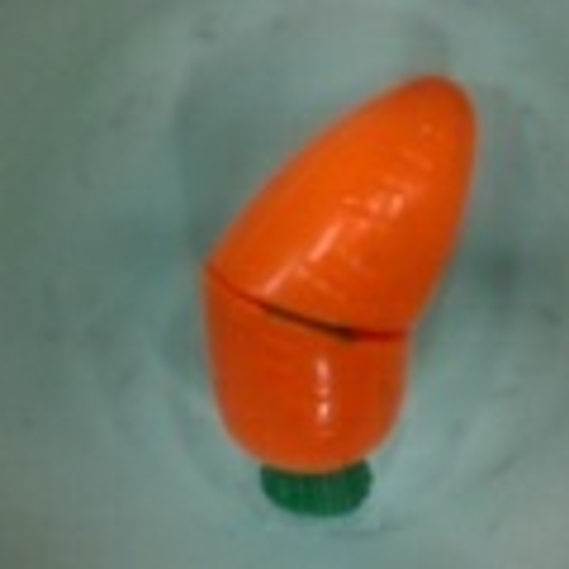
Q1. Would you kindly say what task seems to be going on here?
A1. Possibly picking up a toy carrot

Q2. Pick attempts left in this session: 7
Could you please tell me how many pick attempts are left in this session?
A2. 7 pick attempts

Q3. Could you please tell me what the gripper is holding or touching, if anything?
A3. No gripper is visible in the photo, and nothing is seen being held or touched.

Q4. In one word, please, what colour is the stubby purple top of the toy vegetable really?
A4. Green

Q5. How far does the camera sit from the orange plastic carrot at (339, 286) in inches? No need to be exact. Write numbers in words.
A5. Four inches.

